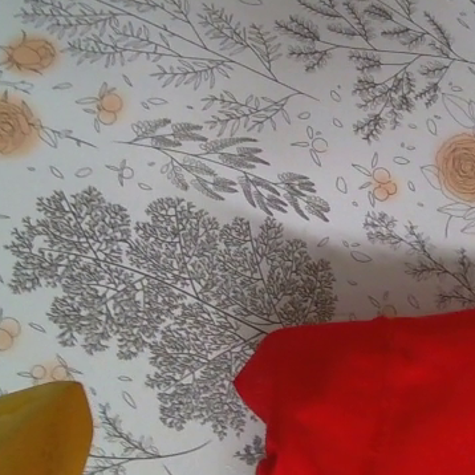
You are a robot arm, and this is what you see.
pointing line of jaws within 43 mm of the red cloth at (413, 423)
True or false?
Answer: false
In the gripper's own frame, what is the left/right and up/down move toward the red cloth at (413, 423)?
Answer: 39 mm to the right, then 98 mm down
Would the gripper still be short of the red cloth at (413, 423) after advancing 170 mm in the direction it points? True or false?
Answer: false
